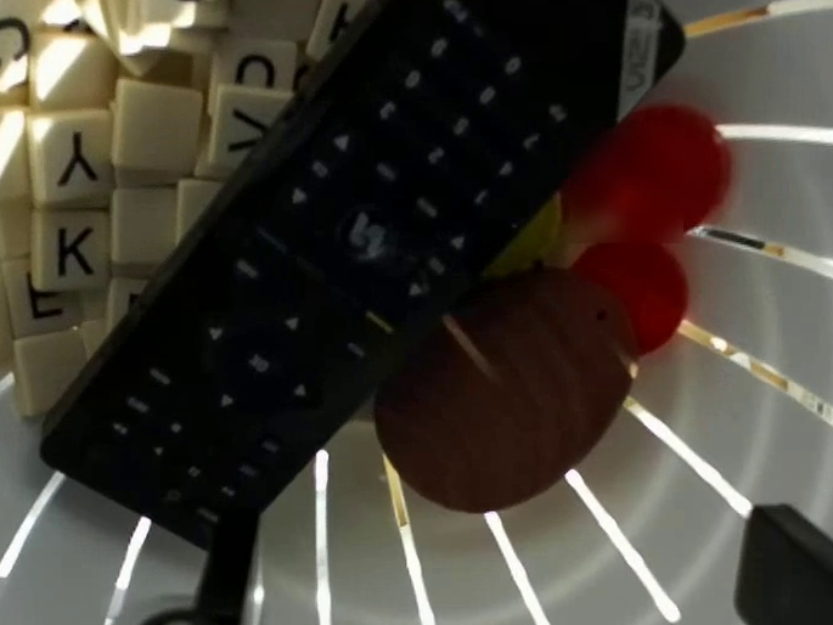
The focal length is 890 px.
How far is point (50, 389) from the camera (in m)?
0.21
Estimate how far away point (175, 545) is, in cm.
23.5
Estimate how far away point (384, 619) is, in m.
0.24
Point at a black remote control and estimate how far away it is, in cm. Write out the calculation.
Position in the image: (335, 253)
Edge pixels: (256, 148), (444, 310)
Size in the image = √((444 - 256)² + (310 - 148)²) = 248 px
Physical size ≈ 5.4 cm
Distance = focal length × physical size / size in the image = 890 × 5.4 / 248 = 19.4 cm
